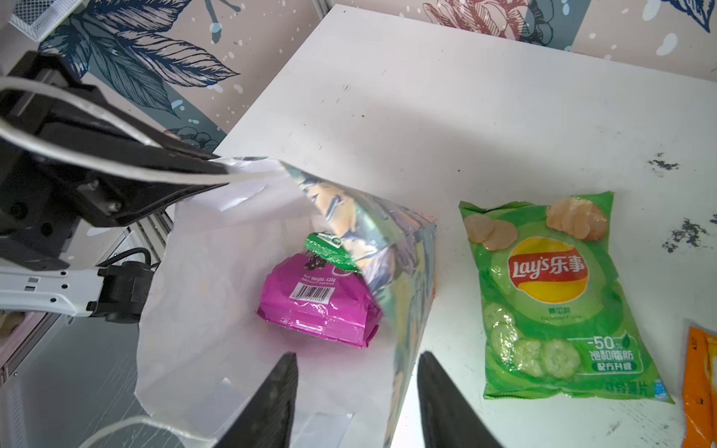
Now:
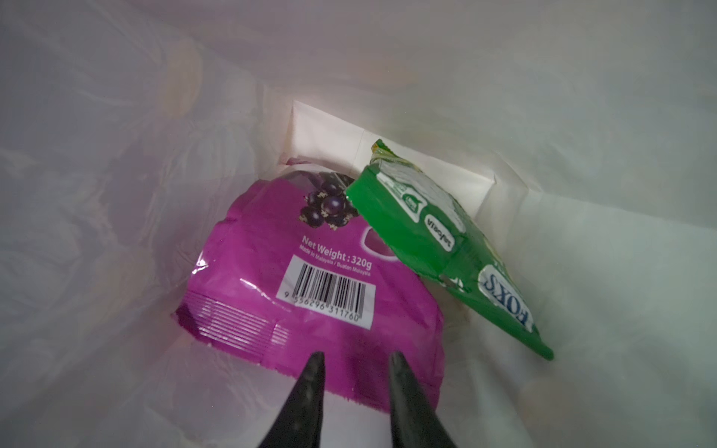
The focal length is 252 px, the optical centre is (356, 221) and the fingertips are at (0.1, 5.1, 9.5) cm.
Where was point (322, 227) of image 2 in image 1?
[314, 269]
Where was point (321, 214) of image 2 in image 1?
[315, 264]
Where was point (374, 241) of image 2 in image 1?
[337, 270]
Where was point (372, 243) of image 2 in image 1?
[337, 271]
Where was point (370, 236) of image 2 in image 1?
[335, 268]
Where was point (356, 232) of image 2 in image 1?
[330, 268]
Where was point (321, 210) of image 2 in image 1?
[316, 262]
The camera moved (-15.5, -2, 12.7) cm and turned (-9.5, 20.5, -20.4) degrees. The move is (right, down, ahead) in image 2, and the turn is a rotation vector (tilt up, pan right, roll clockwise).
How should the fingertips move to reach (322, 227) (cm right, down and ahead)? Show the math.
Same point in image 1: (314, 269)
Lens distortion: small
With the camera's turn undone = (314, 269) rotated by (9.5, -20.5, 20.4) degrees = (205, 194)
Shift in x = 205 - 322 = -117 px
Pixels from centre = 205 - 356 = -151 px
Depth = (focal length × move right - pixels from centre × move ahead) / shift = (252 × (-15.5) - (-151) × 12.7) / (-117) = (-3906 - (-1917.7)) / (-117) = -1988.3 / (-117) = 17.0 cm
Right of the camera = (x - centre x) × depth / focal length = (322 - 356) × 17.0 / 252 = -2.3 cm
Down from the camera = (y - centre y) × depth / focal length = (227 - 221) × 17.0 / 252 = 0.4 cm
Offset = (right, down, depth) - fingertips = (-2.3, 0.4, 17.0) - (0.1, 5.1, 9.5) = (-2.4, -4.7, 7.5) cm
Between the fingers? no
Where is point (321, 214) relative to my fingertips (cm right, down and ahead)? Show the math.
Same point in image 1: (315, 264)
Lens distortion: small
With the camera's turn undone = (315, 264) rotated by (9.5, -20.5, 20.4) degrees = (208, 189)
Shift in x = 208 - 321 = -113 px
Pixels from centre = 208 - 356 = -148 px
Depth = (focal length × move right - pixels from centre × move ahead) / shift = (252 × (-15.5) - (-148) × 12.7) / (-113) = (-3906 - (-1879.6)) / (-113) = -2026.4 / (-113) = 17.9 cm
Right of the camera = (x - centre x) × depth / focal length = (321 - 356) × 17.9 / 252 = -2.5 cm
Down from the camera = (y - centre y) × depth / focal length = (214 - 221) × 17.9 / 252 = -0.5 cm
Offset = (right, down, depth) - fingertips = (-2.5, -0.5, 17.9) - (0.1, 5.1, 9.5) = (-2.6, -5.6, 8.4) cm
Between the fingers? no
